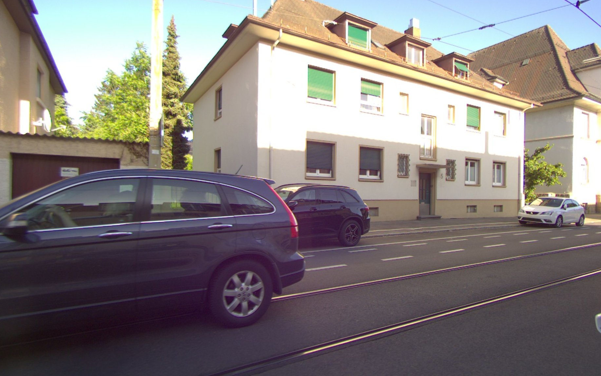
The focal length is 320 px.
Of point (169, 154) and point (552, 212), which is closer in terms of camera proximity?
point (552, 212)

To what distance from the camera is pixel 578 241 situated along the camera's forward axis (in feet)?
32.8

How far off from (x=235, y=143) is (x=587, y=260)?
11.4 metres

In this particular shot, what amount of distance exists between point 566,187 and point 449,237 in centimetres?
2111

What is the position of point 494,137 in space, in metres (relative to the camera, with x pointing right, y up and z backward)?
(11.64, 2.90, -19.50)

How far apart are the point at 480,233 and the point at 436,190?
529cm

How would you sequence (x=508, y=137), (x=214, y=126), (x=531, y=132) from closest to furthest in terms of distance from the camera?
(x=214, y=126) → (x=508, y=137) → (x=531, y=132)

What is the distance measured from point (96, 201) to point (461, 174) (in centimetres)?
1833

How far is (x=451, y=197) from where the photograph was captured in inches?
685

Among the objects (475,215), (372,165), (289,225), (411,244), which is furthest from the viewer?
(475,215)

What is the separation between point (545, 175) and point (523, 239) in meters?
16.7

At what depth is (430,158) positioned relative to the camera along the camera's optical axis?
54.0ft

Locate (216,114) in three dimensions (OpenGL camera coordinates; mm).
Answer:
(-4116, 3438, -15636)

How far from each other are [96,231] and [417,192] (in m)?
15.7

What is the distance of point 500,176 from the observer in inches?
790

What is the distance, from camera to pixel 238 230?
11.7ft

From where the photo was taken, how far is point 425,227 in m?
12.7

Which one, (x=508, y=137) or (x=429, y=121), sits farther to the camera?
(x=508, y=137)

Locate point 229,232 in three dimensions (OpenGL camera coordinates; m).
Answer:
(-0.77, -0.46, -3.47)

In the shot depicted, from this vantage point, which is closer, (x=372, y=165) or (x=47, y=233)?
(x=47, y=233)

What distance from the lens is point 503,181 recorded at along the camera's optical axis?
20045 mm

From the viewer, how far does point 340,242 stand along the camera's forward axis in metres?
9.20

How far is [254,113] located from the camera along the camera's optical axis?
11.6m
